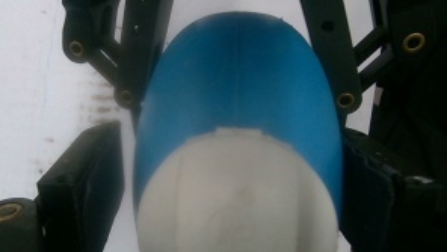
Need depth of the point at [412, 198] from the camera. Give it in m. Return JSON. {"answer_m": 0.072}
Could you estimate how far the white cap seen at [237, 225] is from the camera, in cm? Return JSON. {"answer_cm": 6.0}
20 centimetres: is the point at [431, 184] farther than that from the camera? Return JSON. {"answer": false}
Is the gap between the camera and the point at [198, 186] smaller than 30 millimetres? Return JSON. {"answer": false}
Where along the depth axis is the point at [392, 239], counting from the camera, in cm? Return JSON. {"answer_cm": 7.5}
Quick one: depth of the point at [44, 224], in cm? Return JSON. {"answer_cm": 6.8}
